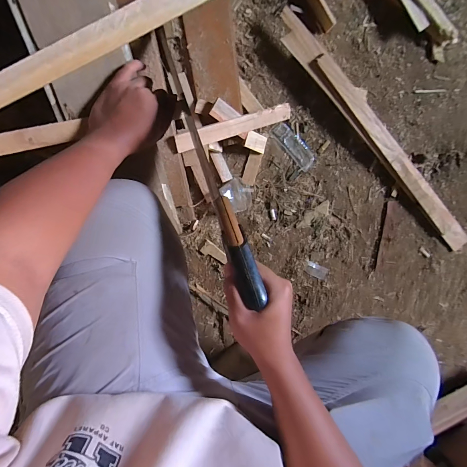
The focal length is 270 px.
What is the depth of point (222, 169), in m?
0.642
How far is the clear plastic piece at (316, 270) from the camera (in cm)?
72.8
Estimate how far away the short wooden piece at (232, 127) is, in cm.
58.3
